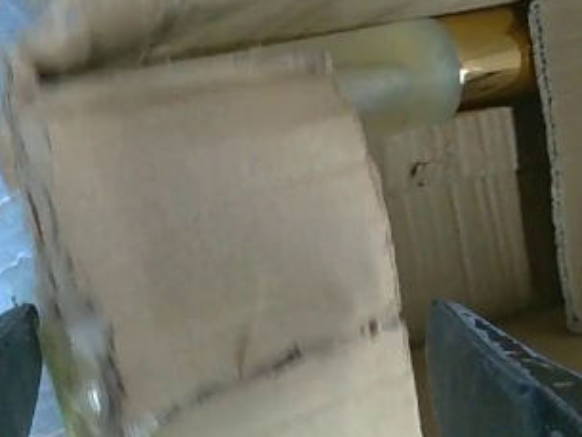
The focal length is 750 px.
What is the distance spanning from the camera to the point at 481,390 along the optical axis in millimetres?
117

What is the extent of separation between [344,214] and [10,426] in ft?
0.25

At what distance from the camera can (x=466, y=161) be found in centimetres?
34.4

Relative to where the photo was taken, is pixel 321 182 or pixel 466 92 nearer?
pixel 321 182

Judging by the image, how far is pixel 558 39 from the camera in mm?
302

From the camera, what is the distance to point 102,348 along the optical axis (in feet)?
0.42

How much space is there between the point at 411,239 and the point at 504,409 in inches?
9.43

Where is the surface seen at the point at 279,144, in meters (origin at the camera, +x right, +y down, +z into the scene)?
(-0.003, -0.015, 0.149)

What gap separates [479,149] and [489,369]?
243mm

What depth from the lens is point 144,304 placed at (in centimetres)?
13.2

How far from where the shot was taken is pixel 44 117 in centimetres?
12.2

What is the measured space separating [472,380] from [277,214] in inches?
1.94

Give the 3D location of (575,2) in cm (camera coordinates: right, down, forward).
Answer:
(11.2, -8.6, 30.5)

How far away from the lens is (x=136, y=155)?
0.431 ft

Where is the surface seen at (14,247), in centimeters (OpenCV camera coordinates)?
(-11.2, 1.2, 29.5)

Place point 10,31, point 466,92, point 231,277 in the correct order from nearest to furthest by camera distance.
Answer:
point 231,277 < point 10,31 < point 466,92

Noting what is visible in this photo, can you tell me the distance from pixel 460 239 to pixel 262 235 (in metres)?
0.22

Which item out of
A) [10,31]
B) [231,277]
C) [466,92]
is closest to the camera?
[231,277]

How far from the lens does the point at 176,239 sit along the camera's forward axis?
0.14m

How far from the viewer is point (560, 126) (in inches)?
12.06

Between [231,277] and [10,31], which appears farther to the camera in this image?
[10,31]

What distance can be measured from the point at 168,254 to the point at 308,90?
4.6cm
